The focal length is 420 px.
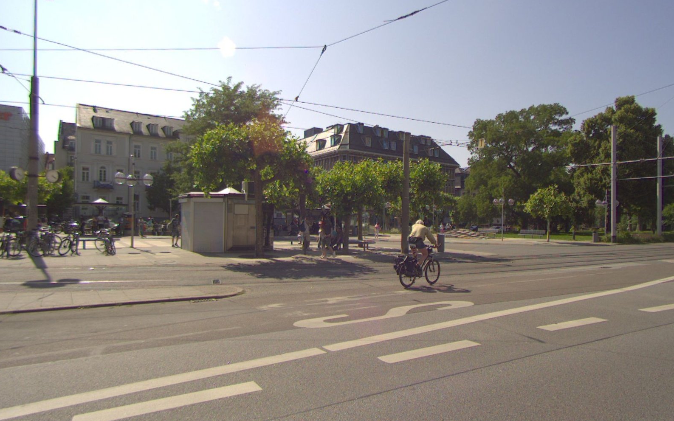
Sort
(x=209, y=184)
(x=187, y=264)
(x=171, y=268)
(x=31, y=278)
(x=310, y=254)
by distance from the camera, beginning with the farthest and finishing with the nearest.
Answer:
(x=310, y=254) > (x=209, y=184) > (x=187, y=264) > (x=171, y=268) > (x=31, y=278)

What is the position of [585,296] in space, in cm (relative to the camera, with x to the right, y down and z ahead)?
(542, 179, 918)

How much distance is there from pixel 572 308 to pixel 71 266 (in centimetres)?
1530

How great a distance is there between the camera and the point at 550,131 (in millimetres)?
66624

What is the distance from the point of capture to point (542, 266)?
16.5 metres

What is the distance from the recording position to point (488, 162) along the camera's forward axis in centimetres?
7471

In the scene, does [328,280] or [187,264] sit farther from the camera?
[187,264]

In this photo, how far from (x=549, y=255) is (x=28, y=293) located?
69.9 feet

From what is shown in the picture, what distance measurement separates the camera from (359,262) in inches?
679

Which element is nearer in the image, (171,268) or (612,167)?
(171,268)

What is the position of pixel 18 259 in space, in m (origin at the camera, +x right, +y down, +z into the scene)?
(-12.61, 1.86, 16.35)

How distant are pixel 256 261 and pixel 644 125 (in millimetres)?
49826

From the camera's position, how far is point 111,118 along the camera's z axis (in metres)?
62.1

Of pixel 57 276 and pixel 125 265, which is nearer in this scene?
pixel 57 276

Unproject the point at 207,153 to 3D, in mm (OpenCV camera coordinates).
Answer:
(-5362, -2249, 17192)

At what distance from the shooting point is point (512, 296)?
9.33m

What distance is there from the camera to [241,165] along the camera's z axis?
55.5ft

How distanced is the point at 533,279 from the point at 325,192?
11.5 m

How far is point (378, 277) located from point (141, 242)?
18050 mm

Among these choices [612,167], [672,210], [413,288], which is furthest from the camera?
[672,210]

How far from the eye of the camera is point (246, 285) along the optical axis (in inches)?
428

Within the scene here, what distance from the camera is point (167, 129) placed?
224ft

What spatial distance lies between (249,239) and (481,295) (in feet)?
44.0
